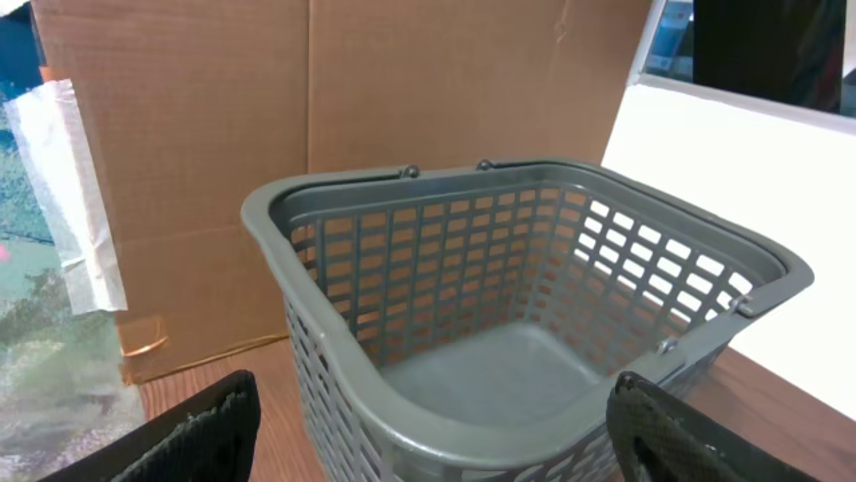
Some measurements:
Measure the gap from the fingertips to the cardboard box at (242,94). Answer in inches. A rough figure will do. 16
